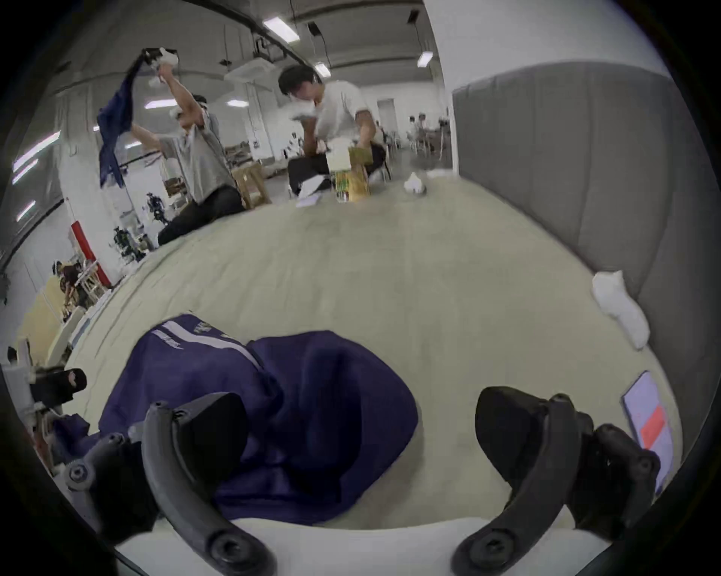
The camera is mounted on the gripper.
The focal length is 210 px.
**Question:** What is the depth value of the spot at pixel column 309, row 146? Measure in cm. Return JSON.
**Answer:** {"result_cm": 112.7}

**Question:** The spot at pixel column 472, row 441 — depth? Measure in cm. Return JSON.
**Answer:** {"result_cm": 12.4}

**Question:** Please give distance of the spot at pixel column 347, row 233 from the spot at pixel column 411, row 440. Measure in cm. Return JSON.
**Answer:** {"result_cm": 38.8}

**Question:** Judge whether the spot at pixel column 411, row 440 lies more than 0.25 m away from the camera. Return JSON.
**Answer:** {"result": false}

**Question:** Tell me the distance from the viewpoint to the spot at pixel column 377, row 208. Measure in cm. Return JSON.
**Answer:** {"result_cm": 53.3}

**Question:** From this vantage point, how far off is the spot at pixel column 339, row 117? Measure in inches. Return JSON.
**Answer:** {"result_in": 35.7}

